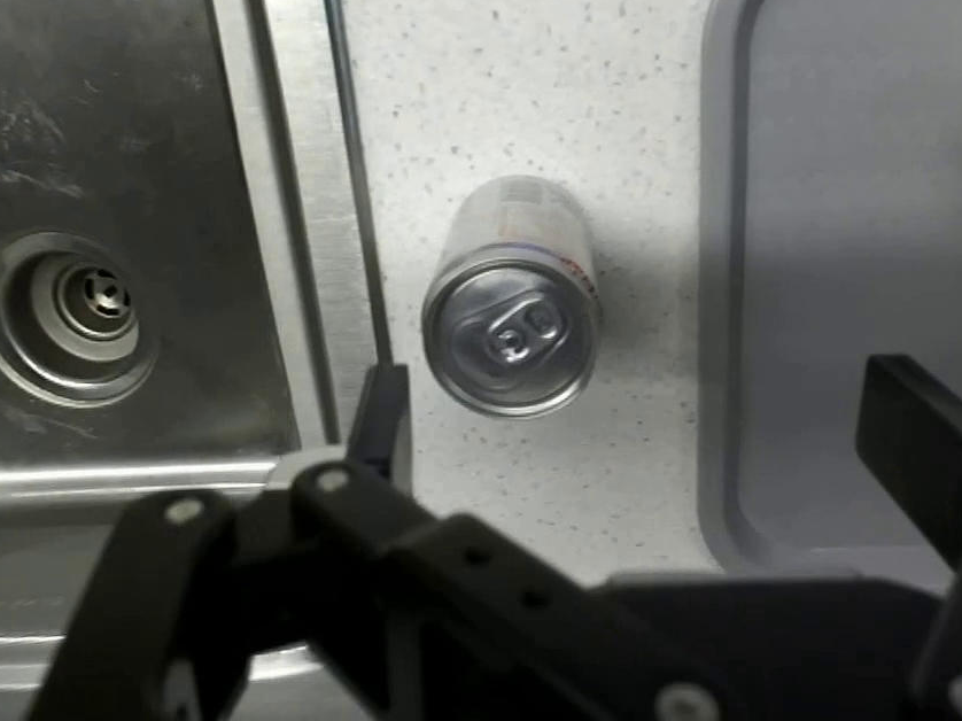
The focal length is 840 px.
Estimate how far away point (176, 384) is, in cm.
51.0
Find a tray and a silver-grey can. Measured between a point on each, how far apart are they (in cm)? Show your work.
Tray: at (912, 234), depth ≈ 33.7 cm
Silver-grey can: at (513, 311), depth ≈ 25.5 cm
Difference across the image ≈ 16.6 cm
Depth difference = 33.7 − 25.5 = 8.2 cm
Total distance = √(difference across the image² + depth difference²) = √(16.6² + 8.2²) = 18.5 cm
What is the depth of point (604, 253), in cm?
34.9
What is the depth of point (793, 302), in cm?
35.0
